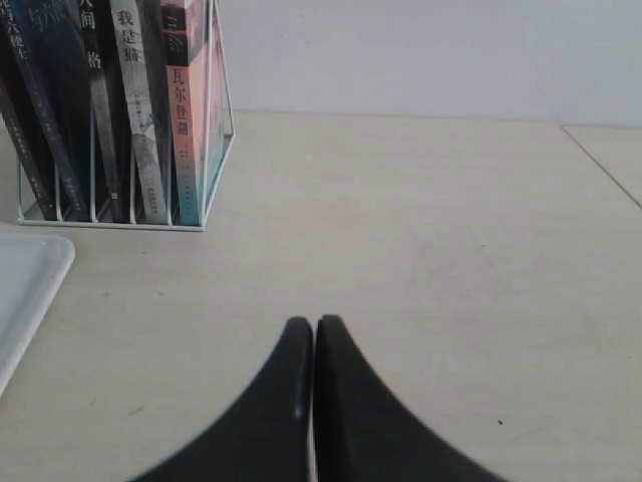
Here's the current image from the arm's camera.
<question>How much distance separates the camera from the spot at pixel (x=476, y=172), in cm? Tell me briefly.</question>
<answer>56.1 centimetres or so.</answer>
<question>How far is the spot at pixel (x=352, y=230) from where the picture was taken, in cm? Tell me briefly.</question>
<answer>45.6 centimetres or so.</answer>
<question>Tell me whether the spot at pixel (x=114, y=64) is closer to the camera than the spot at pixel (x=555, y=203).</question>
<answer>yes</answer>
<question>What's the camera's distance to the spot at pixel (x=615, y=139), in cm? Tell me briefly.</question>
<answer>Close to 65.3 centimetres.</answer>
<question>The spot at pixel (x=217, y=96) closer than 100 centimetres to the lens?</question>
<answer>yes</answer>
<question>Tell me the distance between the camera and the spot at pixel (x=19, y=377). (in cm) Tell me briefly.</question>
<answer>Roughly 30.7 centimetres from the viewpoint.</answer>
